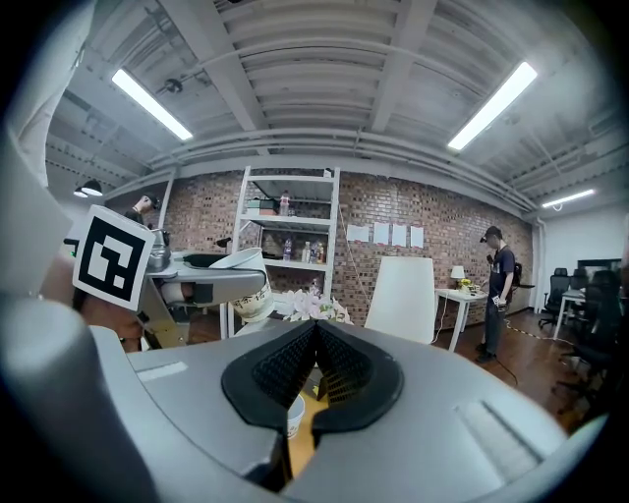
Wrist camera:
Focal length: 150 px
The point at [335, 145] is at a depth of 1.72 metres.
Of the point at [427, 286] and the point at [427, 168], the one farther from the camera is the point at [427, 168].
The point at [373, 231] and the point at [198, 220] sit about 2.76 metres from each other.
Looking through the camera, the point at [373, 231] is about 1.90 metres away.
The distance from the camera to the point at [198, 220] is 2.07 metres.
